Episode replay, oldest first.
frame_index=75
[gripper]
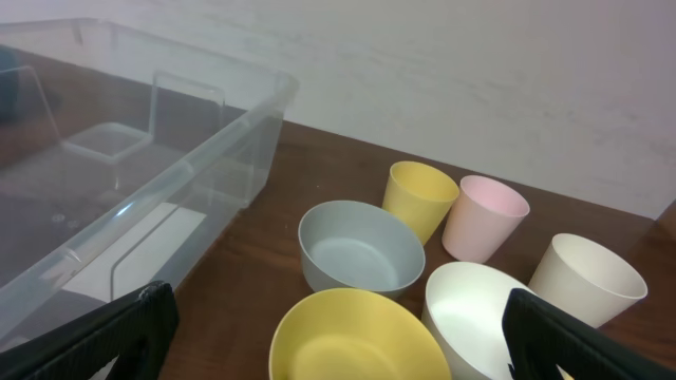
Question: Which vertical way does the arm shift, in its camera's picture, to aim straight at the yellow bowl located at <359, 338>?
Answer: down

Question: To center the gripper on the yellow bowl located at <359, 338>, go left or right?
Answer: right

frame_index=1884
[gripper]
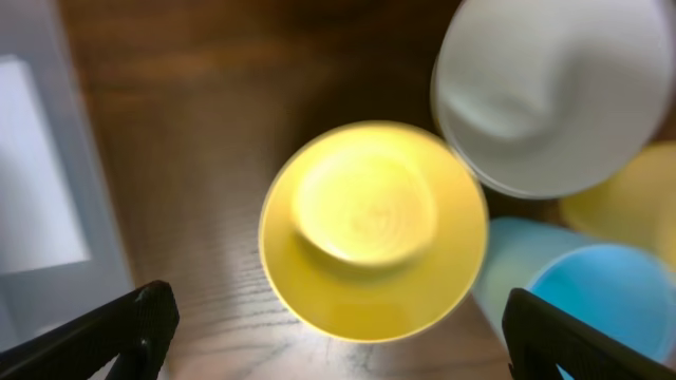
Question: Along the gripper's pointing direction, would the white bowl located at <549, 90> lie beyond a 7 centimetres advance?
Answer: Yep

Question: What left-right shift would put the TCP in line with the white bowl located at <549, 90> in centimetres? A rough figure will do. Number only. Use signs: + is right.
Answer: +13

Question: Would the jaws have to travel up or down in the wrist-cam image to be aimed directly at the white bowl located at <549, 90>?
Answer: up

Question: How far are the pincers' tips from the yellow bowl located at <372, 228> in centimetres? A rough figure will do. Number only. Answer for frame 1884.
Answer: 12

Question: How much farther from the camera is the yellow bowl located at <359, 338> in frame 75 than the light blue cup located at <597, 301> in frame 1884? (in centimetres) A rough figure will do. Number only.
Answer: 7

